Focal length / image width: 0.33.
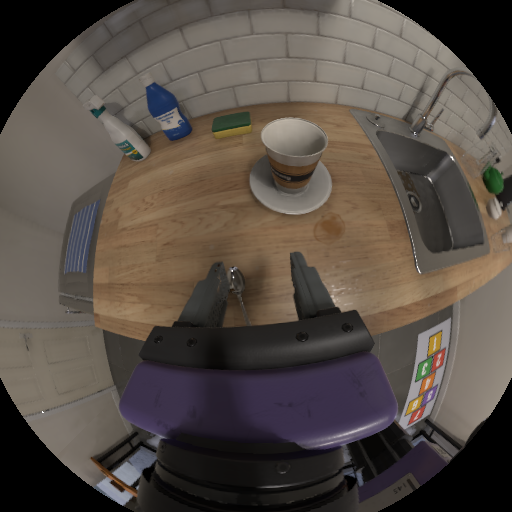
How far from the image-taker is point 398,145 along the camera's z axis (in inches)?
13.27

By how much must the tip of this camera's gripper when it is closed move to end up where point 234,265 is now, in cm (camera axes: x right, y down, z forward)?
(-3.7, 0.3, 12.7)

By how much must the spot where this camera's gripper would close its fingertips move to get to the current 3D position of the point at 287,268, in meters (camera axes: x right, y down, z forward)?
(0.048, 0.007, 0.115)

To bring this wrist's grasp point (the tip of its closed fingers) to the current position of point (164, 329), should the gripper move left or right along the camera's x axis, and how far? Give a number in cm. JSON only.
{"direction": "left", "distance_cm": 4.5}

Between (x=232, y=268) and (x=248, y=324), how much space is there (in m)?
0.093

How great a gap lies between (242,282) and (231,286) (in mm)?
19

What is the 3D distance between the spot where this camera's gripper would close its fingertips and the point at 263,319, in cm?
13.6

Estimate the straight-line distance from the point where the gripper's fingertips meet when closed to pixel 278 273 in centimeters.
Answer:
12.1

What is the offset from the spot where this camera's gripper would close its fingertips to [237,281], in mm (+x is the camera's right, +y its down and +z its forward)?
(-32, 28, 118)

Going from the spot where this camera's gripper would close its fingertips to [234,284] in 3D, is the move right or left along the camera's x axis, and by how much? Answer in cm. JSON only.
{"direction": "left", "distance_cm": 3.7}

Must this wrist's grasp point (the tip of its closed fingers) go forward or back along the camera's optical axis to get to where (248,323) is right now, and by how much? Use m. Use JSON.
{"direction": "forward", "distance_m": 0.098}

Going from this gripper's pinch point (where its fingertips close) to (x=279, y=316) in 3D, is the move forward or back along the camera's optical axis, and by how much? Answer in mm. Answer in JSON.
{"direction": "forward", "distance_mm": 101}

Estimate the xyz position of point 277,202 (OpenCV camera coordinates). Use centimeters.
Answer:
(3.6, -9.0, 27.7)

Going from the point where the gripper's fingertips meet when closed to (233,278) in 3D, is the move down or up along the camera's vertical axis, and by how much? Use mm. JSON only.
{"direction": "down", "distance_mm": 23}

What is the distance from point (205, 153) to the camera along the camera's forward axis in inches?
13.48

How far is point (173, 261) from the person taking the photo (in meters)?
0.296

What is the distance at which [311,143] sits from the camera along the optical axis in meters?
0.217

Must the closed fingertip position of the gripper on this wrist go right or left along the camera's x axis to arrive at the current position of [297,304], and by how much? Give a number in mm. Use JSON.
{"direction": "right", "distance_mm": 28}

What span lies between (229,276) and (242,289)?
0.030 metres

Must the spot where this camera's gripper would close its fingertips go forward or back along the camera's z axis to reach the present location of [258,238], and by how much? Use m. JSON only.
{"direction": "forward", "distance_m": 0.131}
